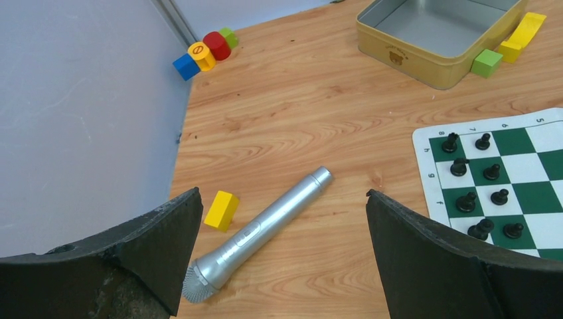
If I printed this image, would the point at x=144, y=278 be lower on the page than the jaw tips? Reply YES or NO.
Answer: YES.
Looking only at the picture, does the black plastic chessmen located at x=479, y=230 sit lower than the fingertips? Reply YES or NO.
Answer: YES.
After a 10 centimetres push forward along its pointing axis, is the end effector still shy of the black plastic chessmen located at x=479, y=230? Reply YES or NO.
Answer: NO.
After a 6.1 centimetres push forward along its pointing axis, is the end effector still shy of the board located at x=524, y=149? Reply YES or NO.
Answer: YES.
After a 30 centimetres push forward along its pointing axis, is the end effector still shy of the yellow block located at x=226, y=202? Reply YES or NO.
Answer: NO.
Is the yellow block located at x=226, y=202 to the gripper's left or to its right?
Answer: Left.
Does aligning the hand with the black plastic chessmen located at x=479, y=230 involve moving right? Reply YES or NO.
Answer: YES.
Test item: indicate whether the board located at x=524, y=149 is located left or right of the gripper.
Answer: Right.
